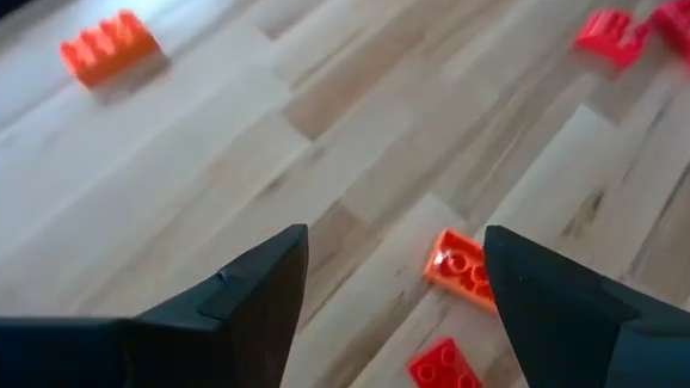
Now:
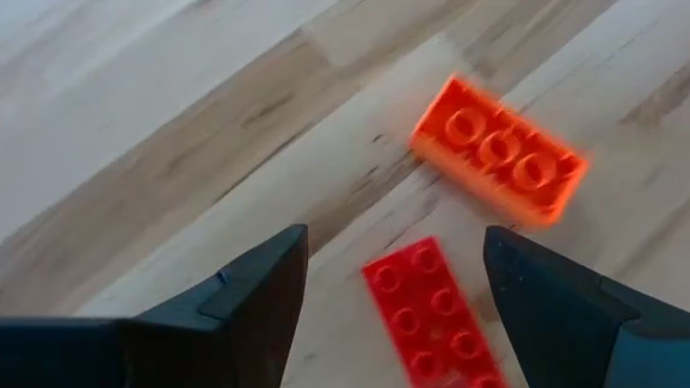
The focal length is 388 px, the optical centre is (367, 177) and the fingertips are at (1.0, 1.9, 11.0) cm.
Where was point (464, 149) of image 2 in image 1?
[460, 275]
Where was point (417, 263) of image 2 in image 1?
[444, 358]
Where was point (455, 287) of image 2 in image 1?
[471, 370]
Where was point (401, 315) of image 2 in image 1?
out of view
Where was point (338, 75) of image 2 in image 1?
[367, 231]
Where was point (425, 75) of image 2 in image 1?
[426, 222]
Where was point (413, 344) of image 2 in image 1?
out of view
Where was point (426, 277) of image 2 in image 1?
[451, 368]
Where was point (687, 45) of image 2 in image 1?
[591, 177]
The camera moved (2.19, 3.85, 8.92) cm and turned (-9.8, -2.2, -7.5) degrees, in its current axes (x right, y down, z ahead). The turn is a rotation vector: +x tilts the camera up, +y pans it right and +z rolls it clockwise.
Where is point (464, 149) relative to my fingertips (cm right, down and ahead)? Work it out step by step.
In image 1: (460, 275)
Lens distortion: small
Without the rotation = (460, 275) rotated by (9.8, 2.2, 7.5) degrees = (464, 219)
Disparity in y = 219 - 149 = 70 px
Pixels from centre = 219 - 177 = 42 px
Depth = (focal length * move down - pixels from centre * move ahead) / disparity = (388 * 3.85 - 42 * 8.92) / 70 = (1493.8 - 374.64) / 70 = 1119.16 / 70 = 16.0 cm
Right of the camera = (x - centre x) * depth / focal length = (464 - 367) * 16.0 / 388 = 4.0 cm
Down from the camera = (y - centre y) * depth / focal length = (149 - 177) * 16.0 / 388 = -1.2 cm
Offset = (right, down, depth) - fingertips = (4.0, -1.2, 16.0) - (1.0, 1.9, 11.0) = (3.0, -3.1, 5.0) cm
Between the fingers? no
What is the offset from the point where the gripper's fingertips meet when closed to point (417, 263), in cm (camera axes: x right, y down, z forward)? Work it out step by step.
In image 1: (444, 358)
Lens distortion: small, but the point shifts too little to triangulate reliably
Estimated depth ≈ 14.0 cm
Right of the camera = (x - centre x) * depth / focal length = (417 - 367) * 14.0 / 388 = 1.8 cm
Down from the camera = (y - centre y) * depth / focal length = (263 - 177) * 14.0 / 388 = 3.1 cm
Offset = (right, down, depth) - fingertips = (1.8, 3.1, 14.0) - (1.0, 1.9, 11.0) = (0.8, 1.2, 3.0) cm
Between the fingers? no
